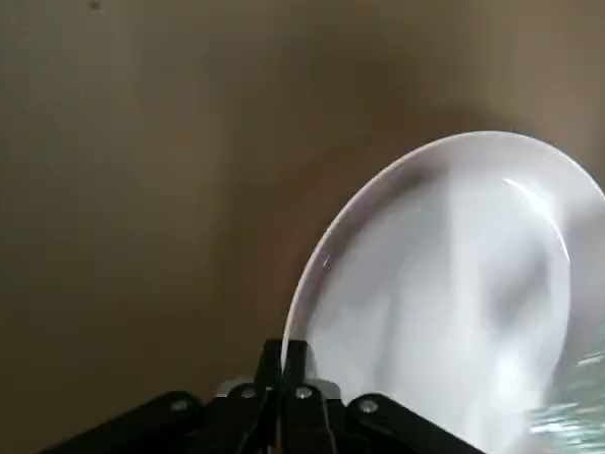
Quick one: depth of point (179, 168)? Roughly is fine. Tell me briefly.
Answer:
In this image, the depth of point (179, 168) is roughly 15 cm.
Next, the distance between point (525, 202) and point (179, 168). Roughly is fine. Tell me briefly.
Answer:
The real-world distance between point (525, 202) and point (179, 168) is approximately 16 cm.
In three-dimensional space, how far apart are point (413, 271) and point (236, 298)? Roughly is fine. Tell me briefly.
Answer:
From point (413, 271) to point (236, 298) it is 8 cm.
